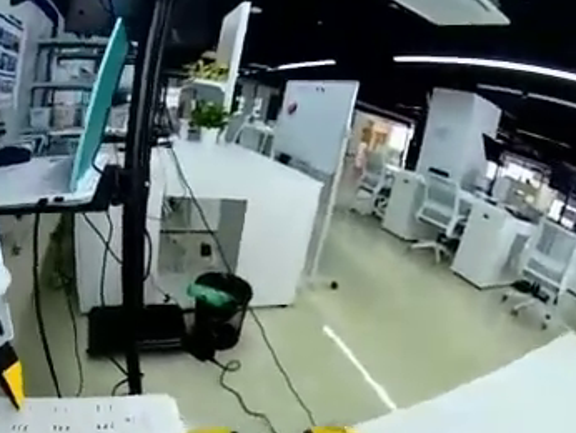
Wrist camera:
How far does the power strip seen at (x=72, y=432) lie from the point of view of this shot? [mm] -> 212 mm or so.
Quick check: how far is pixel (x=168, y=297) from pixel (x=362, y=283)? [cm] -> roughly 144.0 cm
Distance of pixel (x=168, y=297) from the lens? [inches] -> Close to 69.0 in.
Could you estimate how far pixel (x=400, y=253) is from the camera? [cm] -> Looks like 347.5 cm.
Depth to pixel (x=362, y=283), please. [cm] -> Estimated at 255.7 cm.
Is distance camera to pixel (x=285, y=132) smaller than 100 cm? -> no
